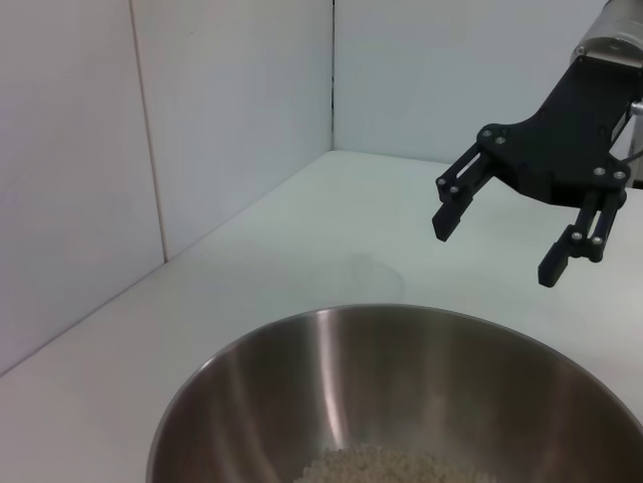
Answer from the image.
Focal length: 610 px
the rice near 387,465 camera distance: 36.8 centimetres
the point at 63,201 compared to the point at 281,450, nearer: the point at 281,450
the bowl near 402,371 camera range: 38.3 centimetres
